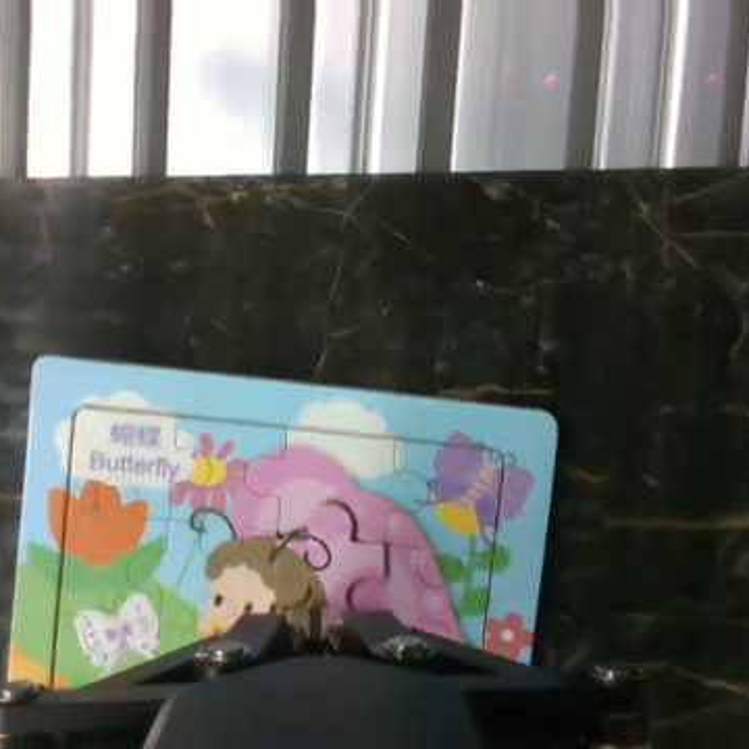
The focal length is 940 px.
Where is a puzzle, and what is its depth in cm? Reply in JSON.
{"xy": [236, 496], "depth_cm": 26.4}
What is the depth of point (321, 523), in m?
0.26
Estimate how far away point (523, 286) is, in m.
0.26
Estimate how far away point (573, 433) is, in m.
0.26
